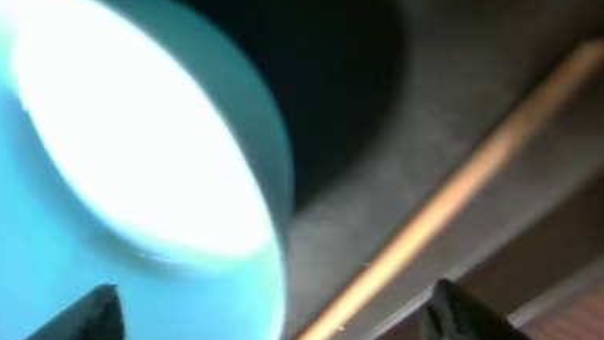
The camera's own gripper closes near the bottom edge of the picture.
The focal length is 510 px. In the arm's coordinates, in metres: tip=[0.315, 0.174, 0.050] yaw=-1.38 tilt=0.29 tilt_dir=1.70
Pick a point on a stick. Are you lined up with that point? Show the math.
Stick: pixel (590, 55)
Spot straight below the gripper: (324, 186)
Offset right in the picture: about 0.057 m
Offset up in the picture: about 0.043 m
Picture right, in the arm's axes = (cos(yaw), sin(yaw)) = (cos(-1.38), sin(-1.38)) = (0.190, -0.982)
Picture up, in the arm's axes = (-sin(yaw), cos(yaw)) = (0.982, 0.190)
Move = offset right * picture right + offset up * picture up = 0.057 * (0.190, -0.982) + 0.043 * (0.982, 0.190) = (0.053, -0.048) m
Target = tip + move = (0.315, 0.174) + (0.053, -0.048) = (0.368, 0.126) m
Distance to move = sqrt(0.053^2 + (-0.048)^2) = 0.072 m
Lined up (within 0.02 m)? 0.072 >= 0.02, so no
